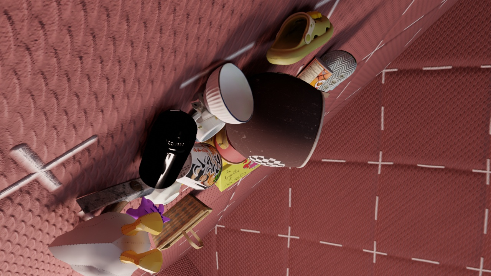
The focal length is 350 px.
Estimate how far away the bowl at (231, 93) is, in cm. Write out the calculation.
Opposite edges: (228, 62), (228, 123)
Actual span across the line of sight ~ 11.9 cm
Span in the image = 123 - 62 = 61 px
Depth = focal length * actual span / span in the image = 350 * 11.9 / 61 = 68.3 cm
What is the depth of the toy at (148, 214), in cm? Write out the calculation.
Opposite edges: (121, 231), (170, 219)
Actual span across the line of sight ~ 12.3 cm
Span in the image = sqrt((170 - 121)**2 + (231 - 219)**2) = 50 px
Depth = focal length * actual span / span in the image = 350 * 12.3 / 50 = 86.1 cm
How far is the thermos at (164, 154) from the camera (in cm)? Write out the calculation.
Opposite edges: (184, 111), (149, 186)
Actual span across the line of sight ~ 16.5 cm
Span in the image = sqrt((184 - 149)**2 + (186 - 111)**2) = 83 px
Depth = focal length * actual span / span in the image = 350 * 16.5 / 83 = 69.6 cm
